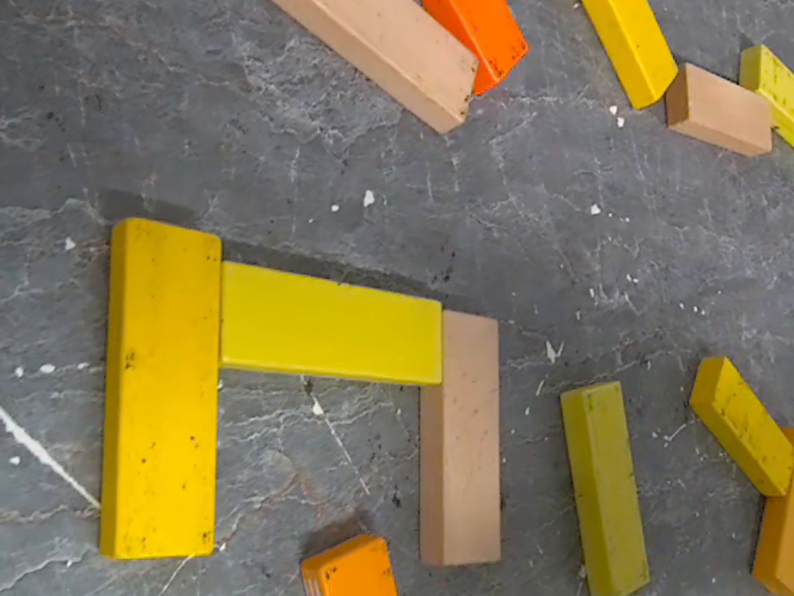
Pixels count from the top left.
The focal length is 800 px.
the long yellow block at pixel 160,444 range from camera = 22.6 centimetres
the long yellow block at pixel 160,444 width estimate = 3.0 centimetres
